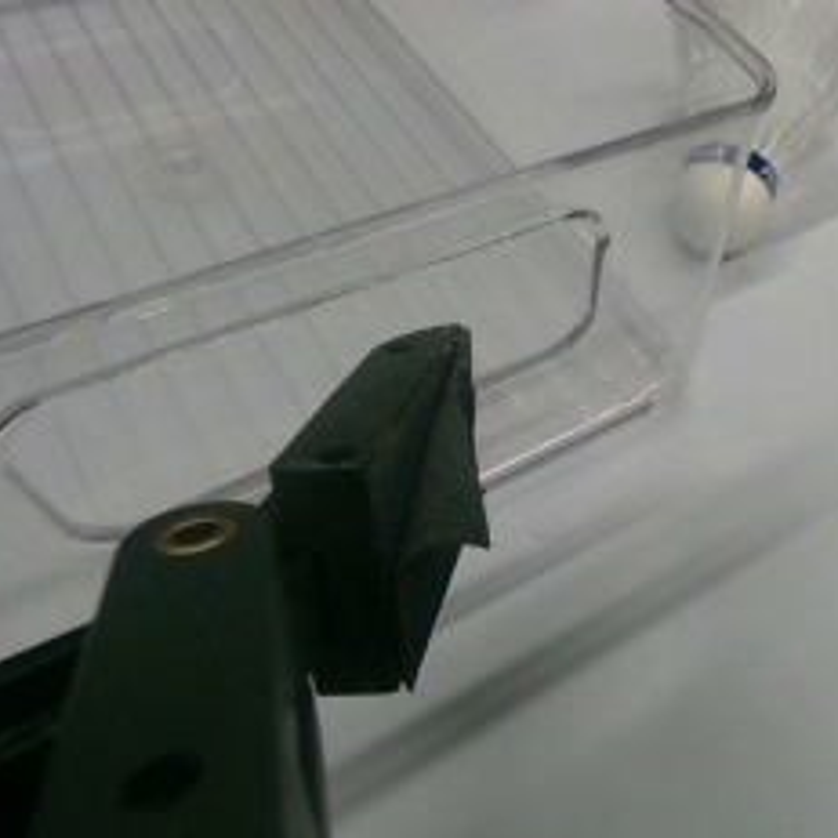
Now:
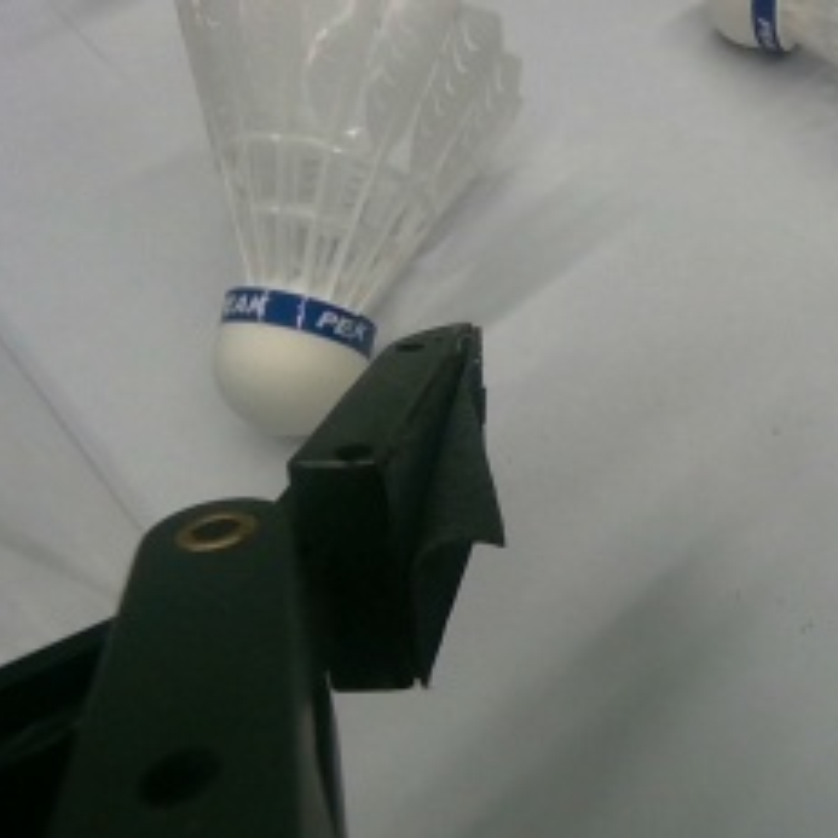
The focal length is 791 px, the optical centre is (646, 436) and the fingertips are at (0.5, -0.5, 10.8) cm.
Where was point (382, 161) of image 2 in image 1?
[814, 85]
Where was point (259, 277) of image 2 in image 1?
[724, 137]
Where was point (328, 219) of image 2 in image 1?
[779, 108]
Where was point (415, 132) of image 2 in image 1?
[834, 71]
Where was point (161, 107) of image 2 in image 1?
[586, 61]
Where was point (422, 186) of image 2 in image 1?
[824, 107]
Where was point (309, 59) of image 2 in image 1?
[793, 10]
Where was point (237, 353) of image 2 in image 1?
[696, 185]
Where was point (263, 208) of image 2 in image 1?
[735, 95]
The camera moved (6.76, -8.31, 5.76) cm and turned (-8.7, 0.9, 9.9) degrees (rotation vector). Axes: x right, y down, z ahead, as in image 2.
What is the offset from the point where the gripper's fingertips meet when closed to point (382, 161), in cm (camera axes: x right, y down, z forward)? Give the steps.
Match in image 1: (814, 85)
Lens distortion: small
Corrected for the turn = (814, 85) rotated by (8.7, -0.9, -9.9) degrees = (736, -94)
Shift in x = 736 - 382 = 354 px
Pixels from centre = 736 - 646 = 90 px
Depth = (focal length * move right - pixels from centre * move ahead) / shift = (791 * 6.76 - 90 * 5.76) / 354 = (5347.16 - 518.4) / 354 = 4828.76 / 354 = 13.6 cm
Right of the camera = (x - centre x) * depth / focal length = (382 - 646) * 13.6 / 791 = -4.5 cm
Down from the camera = (y - centre y) * depth / focal length = (161 - 436) * 13.6 / 791 = -4.7 cm
Offset = (right, down, depth) - fingertips = (-4.5, -4.7, 13.6) - (0.5, -0.5, 10.8) = (-5.0, -4.2, 2.8) cm
Would the fingertips close on that exact spot? no
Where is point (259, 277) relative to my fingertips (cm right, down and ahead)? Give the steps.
Match in image 1: (724, 137)
Lens distortion: small
Corrected for the turn = (724, 137) rotated by (8.7, -0.9, -9.9) degrees = (650, -18)
Shift in x = 650 - 259 = 391 px
Pixels from centre = 650 - 646 = 4 px
Depth = (focal length * move right - pixels from centre * move ahead) / shift = (791 * 6.76 - 4 * 5.76) / 391 = (5347.16 - 23.04) / 391 = 5324.12 / 391 = 13.6 cm
Right of the camera = (x - centre x) * depth / focal length = (259 - 646) * 13.6 / 791 = -6.7 cm
Down from the camera = (y - centre y) * depth / focal length = (277 - 436) * 13.6 / 791 = -2.7 cm
Offset = (right, down, depth) - fingertips = (-6.7, -2.7, 13.6) - (0.5, -0.5, 10.8) = (-7.2, -2.2, 2.8) cm
Would the fingertips close on that exact spot? no
